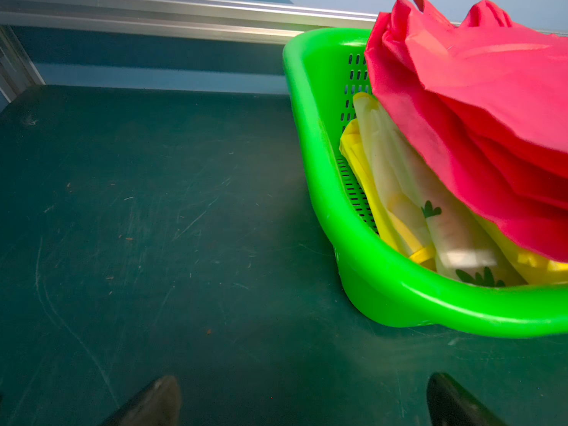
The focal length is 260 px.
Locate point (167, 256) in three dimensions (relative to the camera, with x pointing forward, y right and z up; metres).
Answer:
(0.202, -0.087, -0.031)

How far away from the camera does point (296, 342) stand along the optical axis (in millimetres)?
162

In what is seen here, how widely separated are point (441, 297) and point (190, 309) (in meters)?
0.154

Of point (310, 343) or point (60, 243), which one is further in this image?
point (60, 243)

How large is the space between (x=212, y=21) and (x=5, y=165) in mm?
239

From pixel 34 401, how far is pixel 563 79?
334mm

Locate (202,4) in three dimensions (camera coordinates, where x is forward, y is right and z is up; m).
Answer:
(0.287, -0.084, 0.206)

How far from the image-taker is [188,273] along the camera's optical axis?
19.3 centimetres

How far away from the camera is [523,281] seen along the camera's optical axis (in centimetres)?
12.1

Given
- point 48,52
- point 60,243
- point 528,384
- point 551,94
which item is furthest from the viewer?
point 48,52

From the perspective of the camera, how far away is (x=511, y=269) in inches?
4.96

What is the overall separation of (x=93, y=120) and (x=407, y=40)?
0.322 metres

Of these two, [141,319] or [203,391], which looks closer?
[203,391]

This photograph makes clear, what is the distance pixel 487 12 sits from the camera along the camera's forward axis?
186 mm

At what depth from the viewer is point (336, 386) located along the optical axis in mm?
146

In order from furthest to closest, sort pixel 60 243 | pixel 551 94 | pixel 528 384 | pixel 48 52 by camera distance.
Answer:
pixel 48 52
pixel 60 243
pixel 528 384
pixel 551 94

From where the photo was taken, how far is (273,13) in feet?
0.974

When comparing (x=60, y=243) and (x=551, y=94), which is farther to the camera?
(x=60, y=243)

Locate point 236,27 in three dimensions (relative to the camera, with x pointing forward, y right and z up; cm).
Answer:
(30.6, -5.2, 19.8)

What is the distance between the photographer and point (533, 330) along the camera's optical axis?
0.076 meters

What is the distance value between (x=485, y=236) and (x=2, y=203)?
0.356 meters

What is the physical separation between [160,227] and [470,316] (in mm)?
214

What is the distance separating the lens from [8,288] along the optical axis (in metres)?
0.185
